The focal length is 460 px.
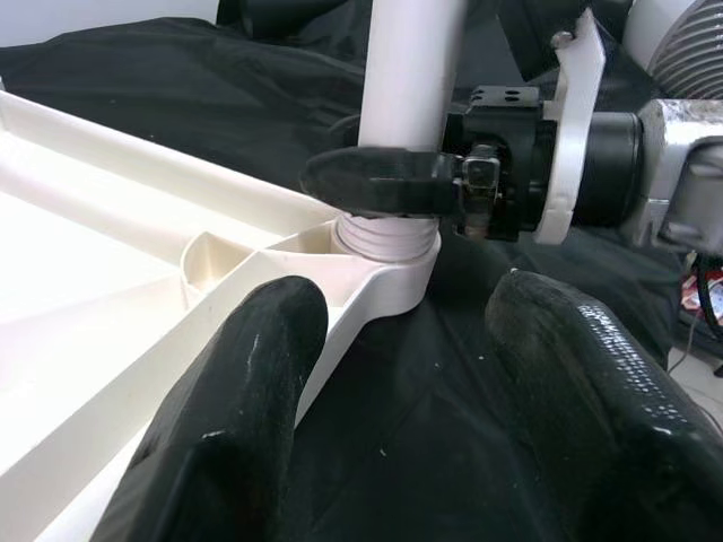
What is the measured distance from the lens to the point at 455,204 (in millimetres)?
178

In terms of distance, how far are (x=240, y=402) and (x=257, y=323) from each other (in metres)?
0.017

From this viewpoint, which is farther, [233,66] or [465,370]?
[233,66]

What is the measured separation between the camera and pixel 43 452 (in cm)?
11.0

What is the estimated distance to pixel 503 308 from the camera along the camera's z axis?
0.093m

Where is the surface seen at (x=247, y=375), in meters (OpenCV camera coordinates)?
(-0.017, 0.015, 0.064)

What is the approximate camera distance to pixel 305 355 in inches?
3.59

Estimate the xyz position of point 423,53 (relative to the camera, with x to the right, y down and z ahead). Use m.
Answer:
(0.021, -0.079, 0.168)

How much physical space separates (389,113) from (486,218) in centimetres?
5.6

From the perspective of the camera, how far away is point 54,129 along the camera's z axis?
26.6cm

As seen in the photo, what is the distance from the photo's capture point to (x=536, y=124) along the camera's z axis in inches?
6.61

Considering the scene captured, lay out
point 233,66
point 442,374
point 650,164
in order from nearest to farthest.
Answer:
point 650,164, point 442,374, point 233,66

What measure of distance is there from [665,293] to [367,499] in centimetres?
23.3

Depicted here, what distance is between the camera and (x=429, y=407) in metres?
0.208

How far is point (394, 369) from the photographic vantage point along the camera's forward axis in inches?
8.77

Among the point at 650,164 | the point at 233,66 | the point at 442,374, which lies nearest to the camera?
the point at 650,164

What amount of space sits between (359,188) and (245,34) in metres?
0.516

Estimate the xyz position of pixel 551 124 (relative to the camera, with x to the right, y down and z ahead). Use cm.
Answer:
(6.8, -5.3, 16.7)

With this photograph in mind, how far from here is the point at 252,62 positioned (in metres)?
0.542

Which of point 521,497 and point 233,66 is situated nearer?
point 521,497

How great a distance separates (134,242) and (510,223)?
0.625 feet

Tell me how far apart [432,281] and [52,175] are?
23.2 cm

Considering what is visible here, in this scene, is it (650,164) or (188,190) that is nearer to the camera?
(650,164)
